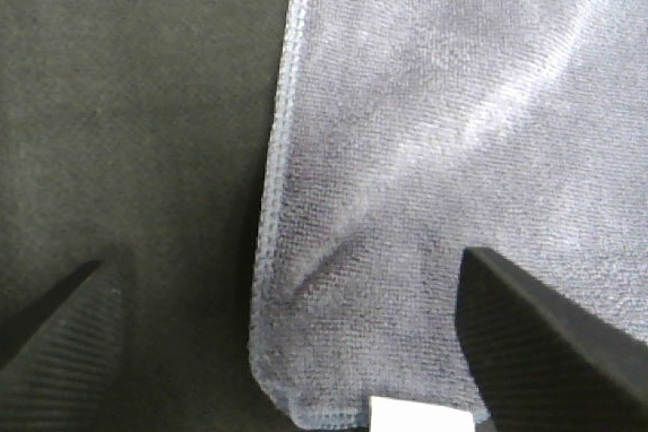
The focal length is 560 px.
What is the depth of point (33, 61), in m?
0.151
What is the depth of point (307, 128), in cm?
16.0
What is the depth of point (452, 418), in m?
0.151
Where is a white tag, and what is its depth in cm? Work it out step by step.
Position in the image: (421, 420)
Edge pixels: (369, 419), (474, 419)
Size in pixels = 474 − 369 = 105 px
Actual size ≈ 2.9 cm
Depth = focal length × actual size / size in pixels = 560 × 2.9 / 105 = 15.5 cm
